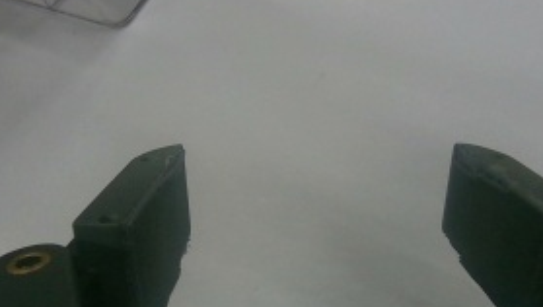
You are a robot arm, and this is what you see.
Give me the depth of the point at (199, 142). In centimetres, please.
17 cm
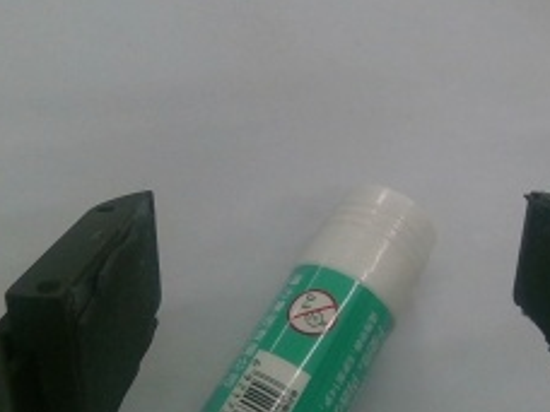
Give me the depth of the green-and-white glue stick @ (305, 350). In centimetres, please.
10 cm
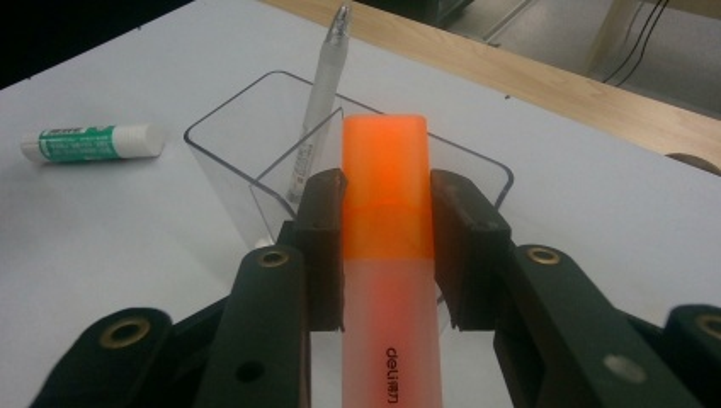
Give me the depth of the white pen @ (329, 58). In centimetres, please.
16 cm
